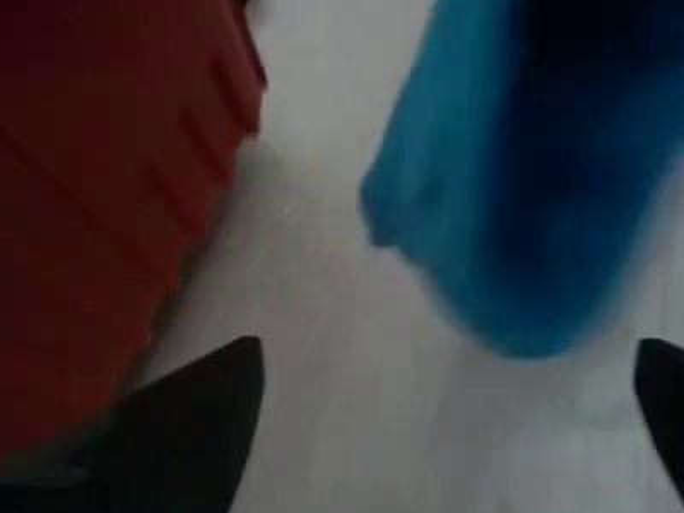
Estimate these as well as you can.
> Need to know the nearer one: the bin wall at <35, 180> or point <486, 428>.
the bin wall at <35, 180>
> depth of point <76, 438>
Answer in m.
about 0.073 metres
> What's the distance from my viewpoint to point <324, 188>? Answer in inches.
about 13.8 inches
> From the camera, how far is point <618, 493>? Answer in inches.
about 9.4 inches
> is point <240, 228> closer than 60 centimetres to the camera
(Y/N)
Y
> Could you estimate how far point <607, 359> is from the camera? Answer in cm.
about 26.9 centimetres
